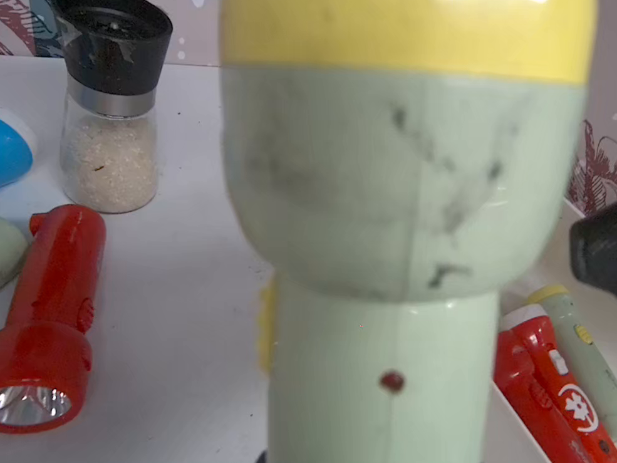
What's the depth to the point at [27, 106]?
38.2 centimetres
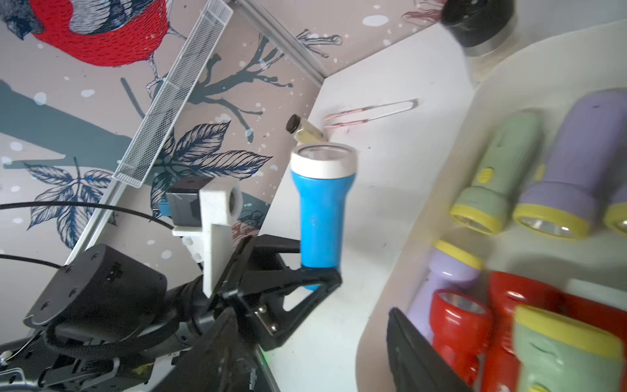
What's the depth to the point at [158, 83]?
55.2 centimetres
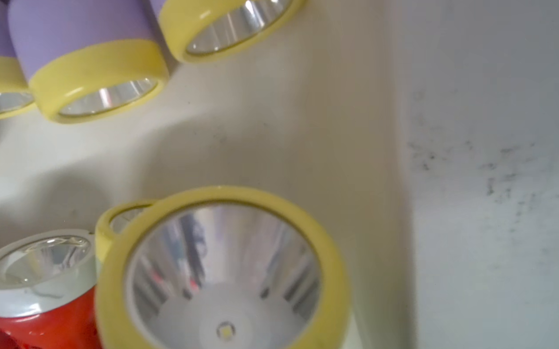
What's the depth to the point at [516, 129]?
12.8 centimetres
